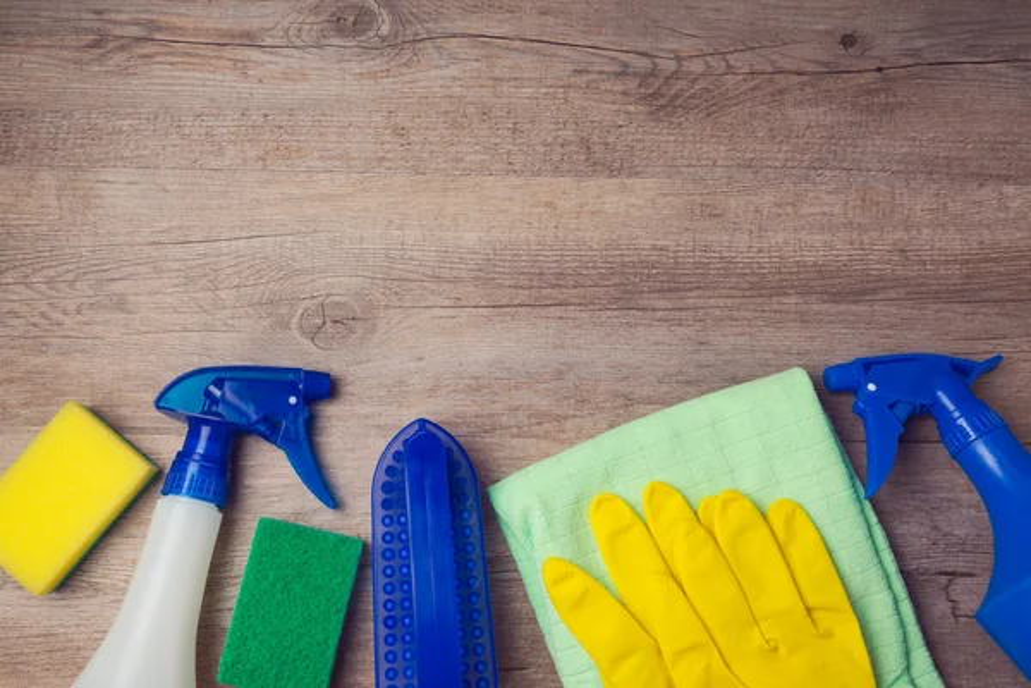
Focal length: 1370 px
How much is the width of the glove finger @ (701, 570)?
I'd estimate 28 millimeters.
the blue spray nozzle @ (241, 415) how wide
The blue spray nozzle @ (241, 415): about 83 millimeters.
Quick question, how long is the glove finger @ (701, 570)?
Looks like 103 millimeters.
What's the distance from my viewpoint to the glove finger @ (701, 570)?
It's 746 millimeters away.
